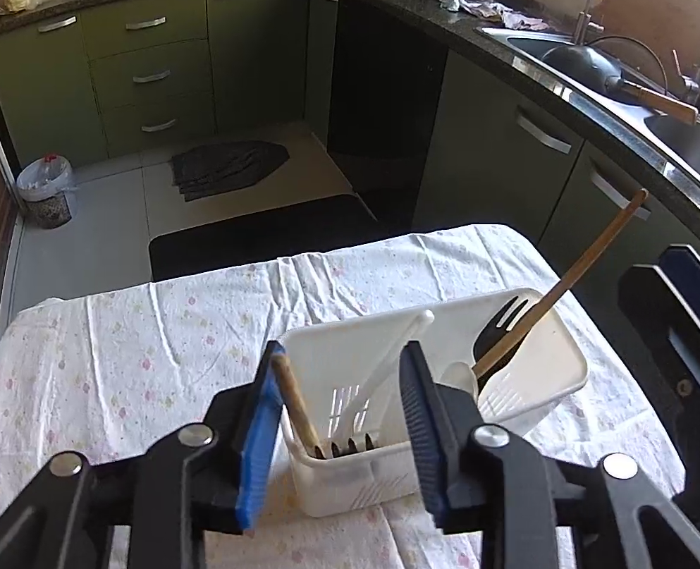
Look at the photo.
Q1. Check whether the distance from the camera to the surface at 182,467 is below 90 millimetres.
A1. Yes.

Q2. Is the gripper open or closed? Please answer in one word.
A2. Open

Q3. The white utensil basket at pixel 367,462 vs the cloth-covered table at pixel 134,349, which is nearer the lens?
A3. The white utensil basket.

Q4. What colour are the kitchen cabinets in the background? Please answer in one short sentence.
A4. The kitchen cabinets are green.

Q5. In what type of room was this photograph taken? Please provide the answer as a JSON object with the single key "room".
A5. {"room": "kitchen"}

